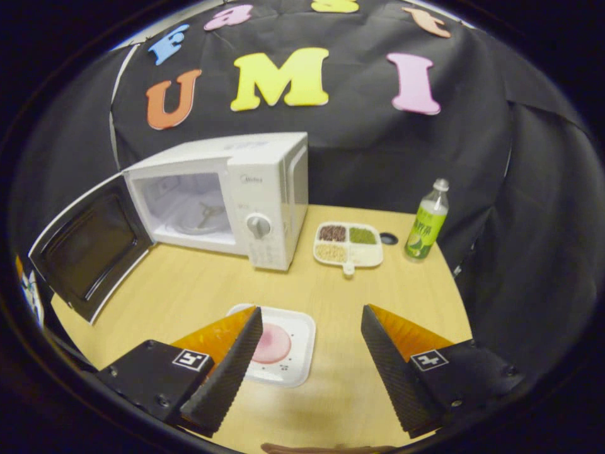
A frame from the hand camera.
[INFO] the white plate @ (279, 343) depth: 0.257 meters
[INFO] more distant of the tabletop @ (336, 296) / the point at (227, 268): the point at (227, 268)
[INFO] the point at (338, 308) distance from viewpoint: 0.333 meters
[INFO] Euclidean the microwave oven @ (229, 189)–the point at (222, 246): 0.170 meters
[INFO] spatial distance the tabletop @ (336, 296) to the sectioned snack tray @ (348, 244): 0.164 meters
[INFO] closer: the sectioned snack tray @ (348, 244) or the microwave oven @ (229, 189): the microwave oven
